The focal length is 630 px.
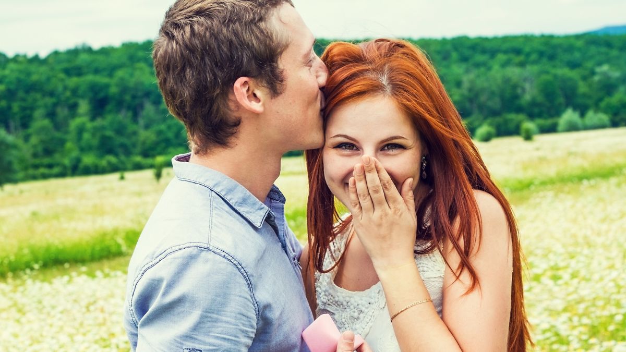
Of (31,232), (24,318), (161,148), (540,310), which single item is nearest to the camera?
(540,310)

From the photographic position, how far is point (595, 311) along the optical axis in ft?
22.2

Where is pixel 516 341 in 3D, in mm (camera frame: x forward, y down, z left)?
(3486, 911, -1119)

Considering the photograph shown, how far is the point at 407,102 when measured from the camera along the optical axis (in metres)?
2.95

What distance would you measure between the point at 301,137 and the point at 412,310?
0.95m

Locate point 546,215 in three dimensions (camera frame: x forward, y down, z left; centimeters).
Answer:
(1331, 83, -492)

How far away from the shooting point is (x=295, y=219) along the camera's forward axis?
15453 mm

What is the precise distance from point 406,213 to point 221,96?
0.98m

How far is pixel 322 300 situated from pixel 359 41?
1479mm

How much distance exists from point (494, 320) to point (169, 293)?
55.5 inches

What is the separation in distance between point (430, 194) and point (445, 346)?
91 cm

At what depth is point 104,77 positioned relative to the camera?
69.3 metres

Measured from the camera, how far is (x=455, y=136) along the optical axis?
121 inches

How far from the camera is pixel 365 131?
2.94 meters

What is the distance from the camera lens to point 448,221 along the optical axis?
119 inches

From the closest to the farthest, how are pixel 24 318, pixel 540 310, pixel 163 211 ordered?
pixel 163 211 → pixel 540 310 → pixel 24 318

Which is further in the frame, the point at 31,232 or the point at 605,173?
the point at 605,173

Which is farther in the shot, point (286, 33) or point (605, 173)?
point (605, 173)

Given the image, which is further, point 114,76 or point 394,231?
point 114,76

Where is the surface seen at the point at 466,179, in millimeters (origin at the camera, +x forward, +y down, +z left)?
(3051, 15, -741)

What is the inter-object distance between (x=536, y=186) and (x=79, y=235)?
510 inches

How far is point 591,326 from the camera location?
636 centimetres

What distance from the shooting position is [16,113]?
6744 centimetres
